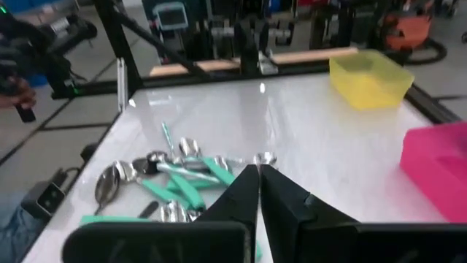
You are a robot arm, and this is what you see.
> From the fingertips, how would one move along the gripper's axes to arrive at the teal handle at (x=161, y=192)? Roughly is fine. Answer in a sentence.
It's 13 cm to the left, 18 cm down and 24 cm forward.
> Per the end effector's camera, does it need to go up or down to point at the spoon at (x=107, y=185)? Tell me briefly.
Direction: down.
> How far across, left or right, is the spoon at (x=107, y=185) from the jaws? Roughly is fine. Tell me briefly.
For the spoon at (x=107, y=185): 23 cm to the left.
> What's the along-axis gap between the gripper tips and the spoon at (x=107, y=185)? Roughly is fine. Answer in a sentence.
I'd say 25 cm.
